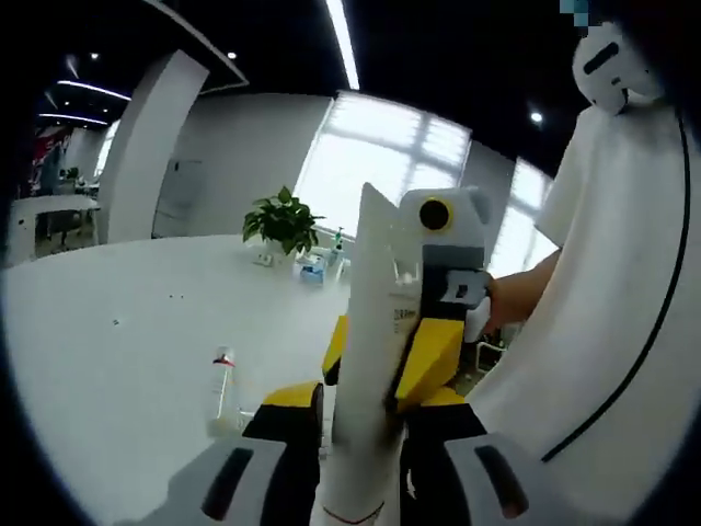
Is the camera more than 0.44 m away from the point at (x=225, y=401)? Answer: No
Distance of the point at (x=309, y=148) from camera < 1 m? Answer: No
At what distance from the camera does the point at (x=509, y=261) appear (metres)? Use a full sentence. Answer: Measured from the camera, the point at (x=509, y=261) is 2.50 m away.
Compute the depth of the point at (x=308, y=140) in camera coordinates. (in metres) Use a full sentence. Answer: The point at (x=308, y=140) lies at roughly 2.27 m from the camera.
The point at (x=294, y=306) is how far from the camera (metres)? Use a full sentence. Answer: As far as I can tell, the point at (x=294, y=306) is 0.71 m from the camera.
